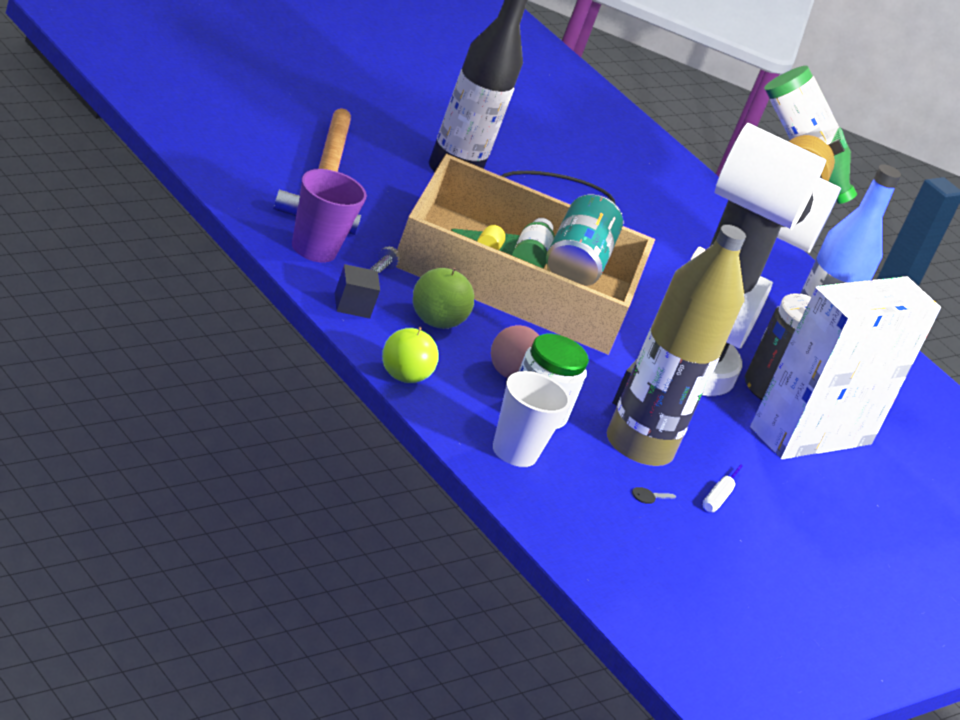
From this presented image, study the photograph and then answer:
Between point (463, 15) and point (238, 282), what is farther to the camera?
point (238, 282)

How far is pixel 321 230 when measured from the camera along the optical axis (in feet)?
10.012

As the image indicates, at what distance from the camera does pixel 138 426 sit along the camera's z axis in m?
3.809

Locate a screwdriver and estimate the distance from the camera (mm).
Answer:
[720, 492], 2911 mm

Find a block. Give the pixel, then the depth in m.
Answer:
(357,291), 2.990 m

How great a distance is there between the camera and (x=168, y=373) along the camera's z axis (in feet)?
12.964

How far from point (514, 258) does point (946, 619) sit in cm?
69.9

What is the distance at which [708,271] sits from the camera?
9.254 feet

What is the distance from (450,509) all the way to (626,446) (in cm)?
98.8

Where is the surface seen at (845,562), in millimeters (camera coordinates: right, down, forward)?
(434, 240, 2908)

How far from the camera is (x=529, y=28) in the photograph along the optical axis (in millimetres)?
3864

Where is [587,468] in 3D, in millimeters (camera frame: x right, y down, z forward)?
(127, 128, 2897)

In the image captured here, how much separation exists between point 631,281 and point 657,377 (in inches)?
14.84

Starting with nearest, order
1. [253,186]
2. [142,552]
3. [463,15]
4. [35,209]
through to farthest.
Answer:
[253,186] < [142,552] < [463,15] < [35,209]

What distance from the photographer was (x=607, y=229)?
10.238ft

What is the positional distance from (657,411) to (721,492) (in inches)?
4.87

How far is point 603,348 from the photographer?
122.94 inches

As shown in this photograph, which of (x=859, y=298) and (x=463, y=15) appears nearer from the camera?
(x=859, y=298)

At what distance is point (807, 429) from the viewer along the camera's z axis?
9.978 ft
